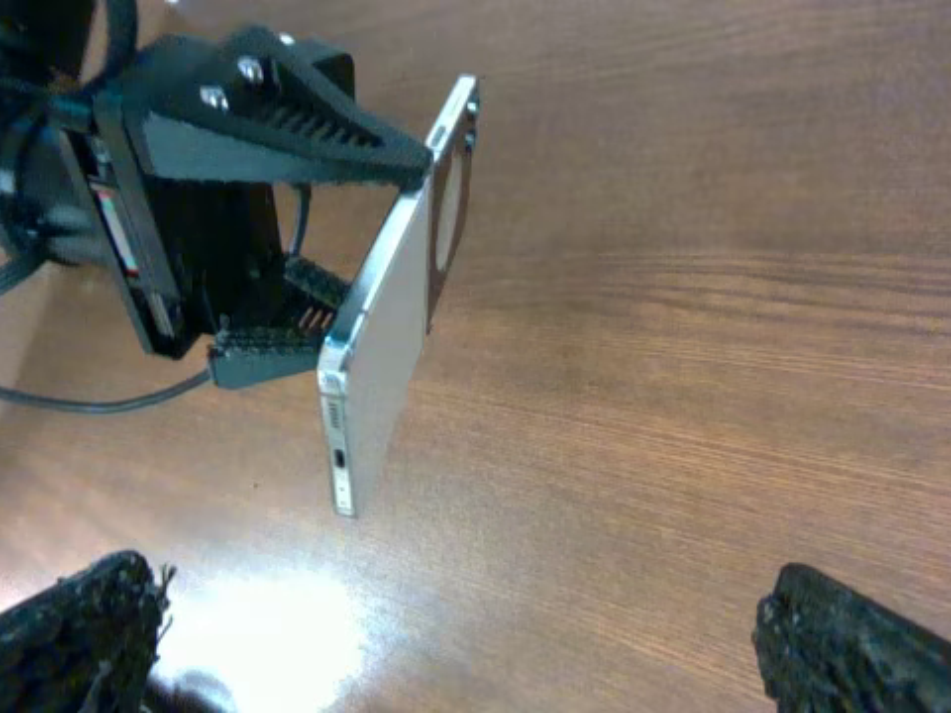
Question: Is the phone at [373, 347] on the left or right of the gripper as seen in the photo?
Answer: left

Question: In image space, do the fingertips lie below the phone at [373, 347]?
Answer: yes

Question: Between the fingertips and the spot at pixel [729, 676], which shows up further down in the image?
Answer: the spot at pixel [729, 676]

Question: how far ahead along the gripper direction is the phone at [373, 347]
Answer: approx. 81 millimeters

